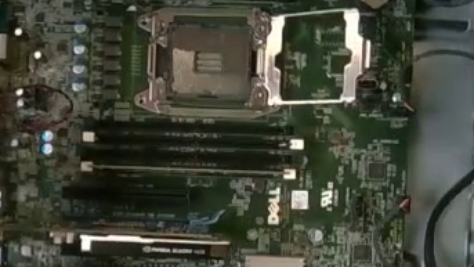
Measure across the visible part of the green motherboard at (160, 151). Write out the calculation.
True span ≈ 28.7 cm
Endpoints: (4, 151), (405, 151)
Apparent span = 405 - 4 = 401 px
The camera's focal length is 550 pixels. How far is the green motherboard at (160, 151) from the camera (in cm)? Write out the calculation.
Distance from the camera = focal length * true span / apparent span = 550 * 28.7 / 401 = 39.4 cm
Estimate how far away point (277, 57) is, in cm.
37.9
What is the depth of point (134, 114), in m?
0.390
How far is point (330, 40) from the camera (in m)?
0.385
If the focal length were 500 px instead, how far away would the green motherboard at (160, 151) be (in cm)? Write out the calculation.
Distance from the camera = focal length * true span / apparent span = 500 * 28.7 / 401 = 35.8 cm
